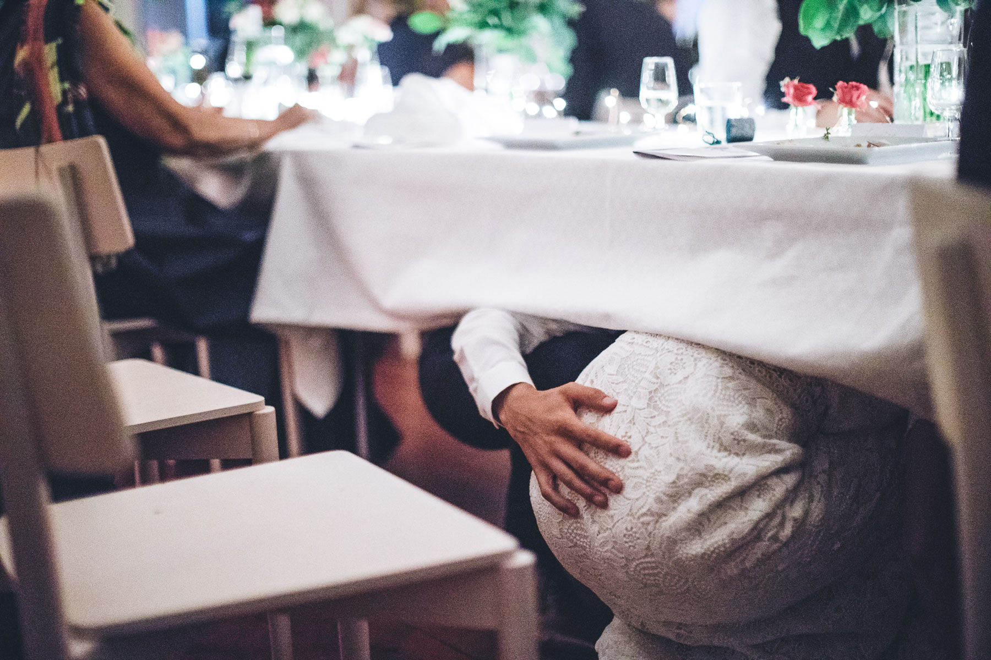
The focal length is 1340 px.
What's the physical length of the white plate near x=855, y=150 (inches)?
Roughly 11.4 inches.
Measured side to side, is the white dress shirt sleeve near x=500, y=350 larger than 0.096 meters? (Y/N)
Y.
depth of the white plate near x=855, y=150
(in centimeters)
Roughly 182.4 centimeters.
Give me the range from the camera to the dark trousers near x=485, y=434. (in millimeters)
Roughly 2195 millimeters.
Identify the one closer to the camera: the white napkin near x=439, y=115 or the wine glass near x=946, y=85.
The wine glass.
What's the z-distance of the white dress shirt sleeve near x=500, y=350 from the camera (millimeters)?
Roughly 2048 millimeters.
